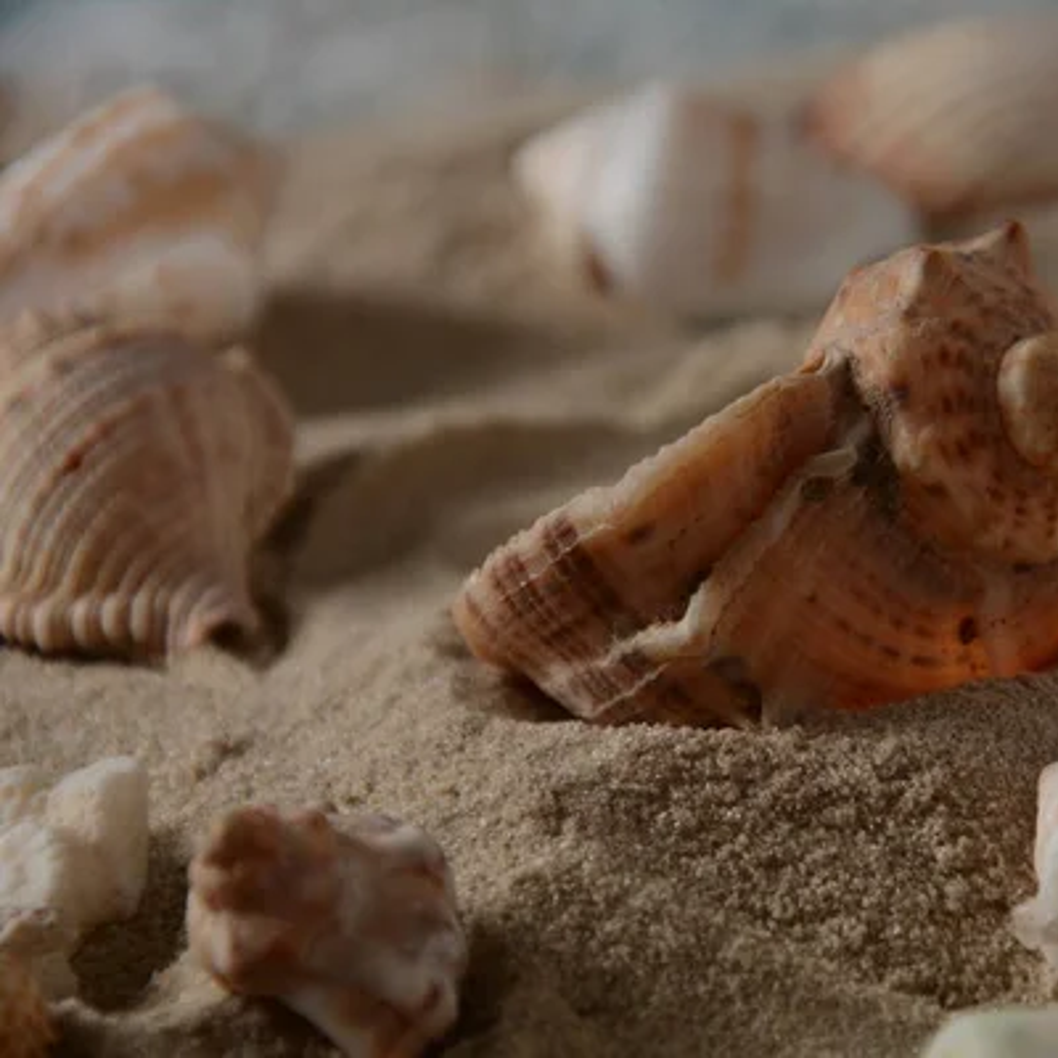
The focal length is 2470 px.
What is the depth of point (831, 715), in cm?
19.9
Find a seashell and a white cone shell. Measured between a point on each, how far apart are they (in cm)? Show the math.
Seashell: at (834, 519), depth ≈ 20.0 cm
White cone shell: at (710, 204), depth ≈ 31.0 cm
Gap across the image ≈ 4.2 cm
Depth gap = 31.0 - 20.0 = 11.0 cm
Distance = √(gap across the image² + depth gap²) = √(4.2² + 11.0²) = 11.8 cm
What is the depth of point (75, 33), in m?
0.38
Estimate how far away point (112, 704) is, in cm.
21.9
